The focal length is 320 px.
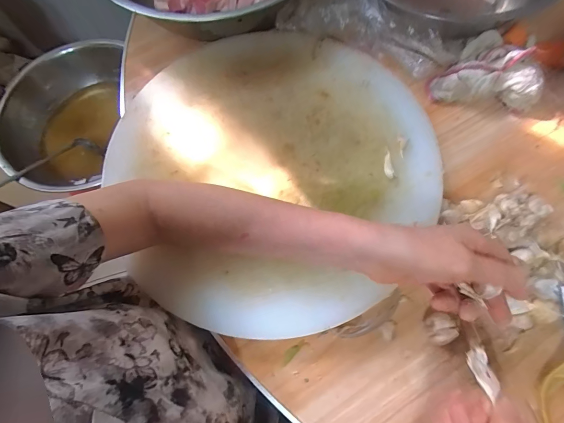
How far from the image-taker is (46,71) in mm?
699

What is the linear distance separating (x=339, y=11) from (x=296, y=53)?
0.333 feet

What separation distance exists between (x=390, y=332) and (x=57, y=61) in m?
0.844

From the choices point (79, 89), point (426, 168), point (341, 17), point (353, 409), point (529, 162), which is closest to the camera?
point (353, 409)

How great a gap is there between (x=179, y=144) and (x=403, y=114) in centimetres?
29.1

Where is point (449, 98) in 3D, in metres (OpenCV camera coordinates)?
(0.231, -0.157, 0.449)

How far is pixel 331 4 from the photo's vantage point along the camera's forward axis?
47.3 centimetres

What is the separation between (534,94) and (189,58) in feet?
1.550

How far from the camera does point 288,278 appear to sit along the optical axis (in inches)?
14.19

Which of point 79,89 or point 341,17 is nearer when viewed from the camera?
point 341,17

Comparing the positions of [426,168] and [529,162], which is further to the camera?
[529,162]

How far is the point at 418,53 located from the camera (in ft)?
1.417

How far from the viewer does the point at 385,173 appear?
0.388m

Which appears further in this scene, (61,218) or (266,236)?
(266,236)

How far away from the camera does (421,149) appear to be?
39.4cm

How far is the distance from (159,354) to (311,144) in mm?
283

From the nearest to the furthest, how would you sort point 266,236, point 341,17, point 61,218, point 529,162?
point 61,218
point 266,236
point 529,162
point 341,17

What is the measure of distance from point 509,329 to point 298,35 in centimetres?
45.8

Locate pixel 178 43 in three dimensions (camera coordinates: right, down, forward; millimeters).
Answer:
(-169, -273, 503)

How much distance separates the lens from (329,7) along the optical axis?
1.547 feet

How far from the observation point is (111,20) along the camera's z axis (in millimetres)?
797

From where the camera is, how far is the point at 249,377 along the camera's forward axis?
0.358 metres

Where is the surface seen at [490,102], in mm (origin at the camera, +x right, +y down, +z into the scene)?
(288, -152, 452)
